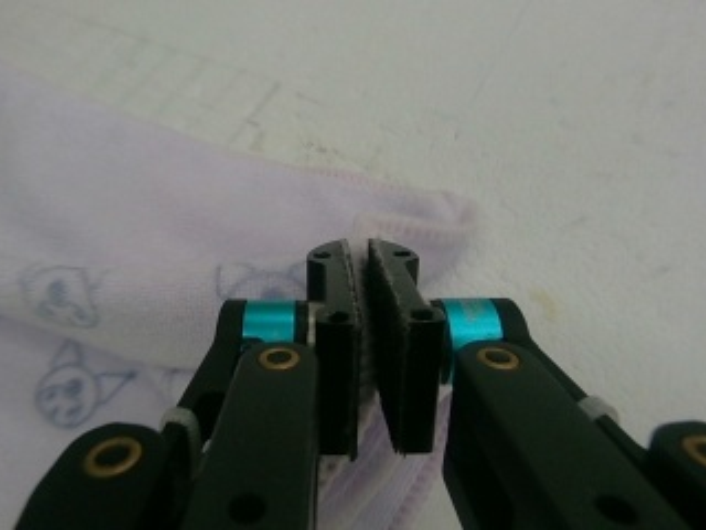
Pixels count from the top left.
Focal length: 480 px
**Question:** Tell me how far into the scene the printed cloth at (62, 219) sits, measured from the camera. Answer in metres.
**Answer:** approx. 0.166 m

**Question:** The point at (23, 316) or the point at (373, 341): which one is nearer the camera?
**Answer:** the point at (373, 341)

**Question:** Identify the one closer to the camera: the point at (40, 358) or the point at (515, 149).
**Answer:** the point at (40, 358)

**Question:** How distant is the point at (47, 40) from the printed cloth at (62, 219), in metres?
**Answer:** approx. 0.122 m

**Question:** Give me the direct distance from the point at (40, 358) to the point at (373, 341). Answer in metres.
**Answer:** approx. 0.109 m

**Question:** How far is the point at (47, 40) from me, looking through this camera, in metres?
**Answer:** approx. 0.225 m

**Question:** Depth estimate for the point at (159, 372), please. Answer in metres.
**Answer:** approx. 0.136 m

